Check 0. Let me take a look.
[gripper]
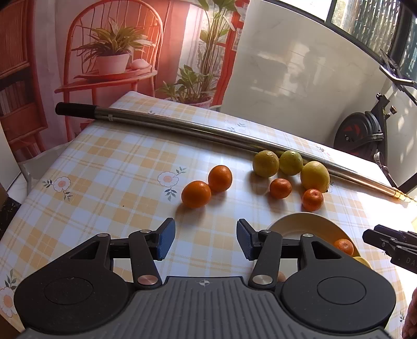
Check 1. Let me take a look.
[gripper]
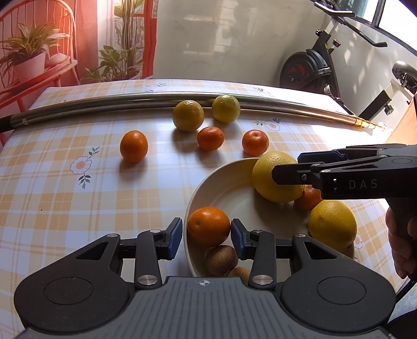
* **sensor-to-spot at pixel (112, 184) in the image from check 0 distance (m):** 0.257
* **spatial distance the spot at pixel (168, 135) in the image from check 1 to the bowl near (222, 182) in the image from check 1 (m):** 0.115
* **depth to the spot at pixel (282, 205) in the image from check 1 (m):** 0.219
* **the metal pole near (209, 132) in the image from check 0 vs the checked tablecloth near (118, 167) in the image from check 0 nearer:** checked tablecloth
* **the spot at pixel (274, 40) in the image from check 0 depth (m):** 1.018
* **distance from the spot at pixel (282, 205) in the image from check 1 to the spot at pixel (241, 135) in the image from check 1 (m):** 0.134
